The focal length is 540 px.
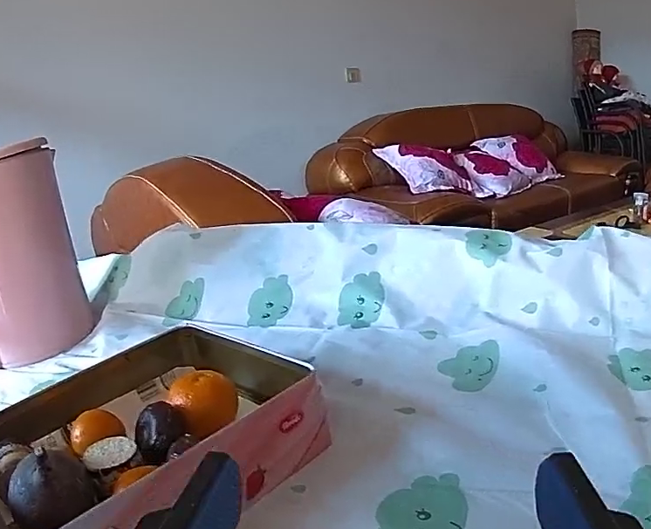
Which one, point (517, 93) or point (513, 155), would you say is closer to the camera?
point (513, 155)

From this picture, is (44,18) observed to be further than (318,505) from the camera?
Yes

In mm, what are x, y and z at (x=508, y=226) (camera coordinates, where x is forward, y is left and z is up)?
(2444, -862, 191)

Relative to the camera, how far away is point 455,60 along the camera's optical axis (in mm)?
3407

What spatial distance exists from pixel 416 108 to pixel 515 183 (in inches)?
30.40

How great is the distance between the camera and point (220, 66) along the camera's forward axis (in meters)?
2.596

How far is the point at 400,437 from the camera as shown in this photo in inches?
11.76

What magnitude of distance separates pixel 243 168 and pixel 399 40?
131.4cm

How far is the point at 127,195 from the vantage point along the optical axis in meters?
1.667

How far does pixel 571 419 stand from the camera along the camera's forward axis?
11.04 inches

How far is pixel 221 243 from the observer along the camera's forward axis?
570mm

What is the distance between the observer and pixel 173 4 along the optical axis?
7.865 feet

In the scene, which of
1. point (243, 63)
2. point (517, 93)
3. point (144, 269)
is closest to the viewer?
point (144, 269)

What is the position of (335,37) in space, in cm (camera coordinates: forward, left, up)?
(292.2, -3.1, 131.7)

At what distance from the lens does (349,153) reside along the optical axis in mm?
2762

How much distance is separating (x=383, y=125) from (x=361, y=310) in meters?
2.621

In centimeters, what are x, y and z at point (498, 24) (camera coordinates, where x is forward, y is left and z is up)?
(359.0, -123.7, 183.0)

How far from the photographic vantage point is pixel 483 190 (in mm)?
2658

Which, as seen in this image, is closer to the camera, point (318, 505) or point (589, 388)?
point (318, 505)

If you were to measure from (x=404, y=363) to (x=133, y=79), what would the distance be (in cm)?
242.6

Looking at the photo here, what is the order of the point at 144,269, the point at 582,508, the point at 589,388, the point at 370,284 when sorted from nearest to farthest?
1. the point at 582,508
2. the point at 589,388
3. the point at 370,284
4. the point at 144,269

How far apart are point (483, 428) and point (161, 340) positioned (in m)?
0.235

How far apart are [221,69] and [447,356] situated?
2.543 metres
